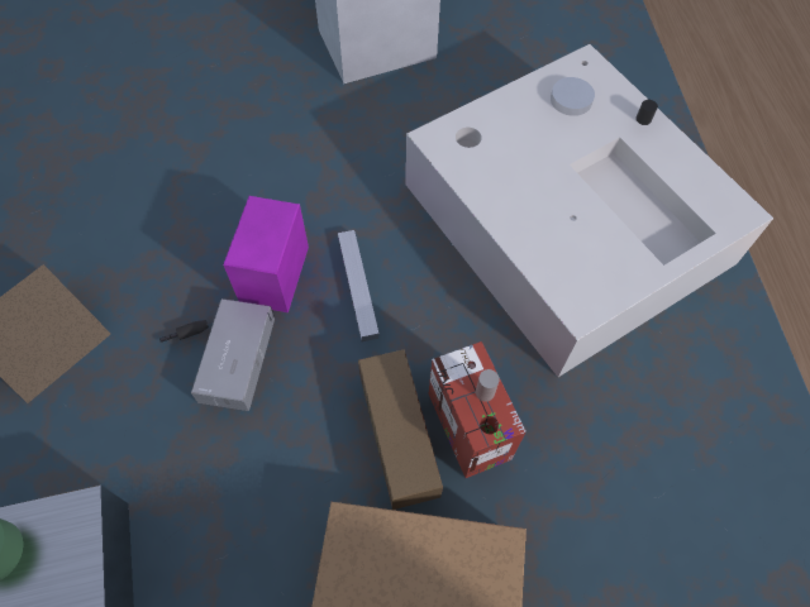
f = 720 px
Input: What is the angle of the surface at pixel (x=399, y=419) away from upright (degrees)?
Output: 90
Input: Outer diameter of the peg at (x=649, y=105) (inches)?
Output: 0.5
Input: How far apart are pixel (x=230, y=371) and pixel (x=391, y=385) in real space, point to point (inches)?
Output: 4.6
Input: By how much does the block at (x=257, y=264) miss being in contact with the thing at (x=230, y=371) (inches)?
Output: 0.3
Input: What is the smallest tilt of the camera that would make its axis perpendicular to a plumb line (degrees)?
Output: 62
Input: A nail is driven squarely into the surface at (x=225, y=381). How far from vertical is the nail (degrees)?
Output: 0
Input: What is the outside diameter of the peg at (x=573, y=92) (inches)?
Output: 1.3
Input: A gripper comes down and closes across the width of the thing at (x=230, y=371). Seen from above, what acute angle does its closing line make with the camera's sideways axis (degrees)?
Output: 8
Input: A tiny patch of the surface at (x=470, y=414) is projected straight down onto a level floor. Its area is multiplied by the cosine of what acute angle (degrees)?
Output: 0
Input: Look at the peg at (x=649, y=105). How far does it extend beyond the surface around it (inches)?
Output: 0.6
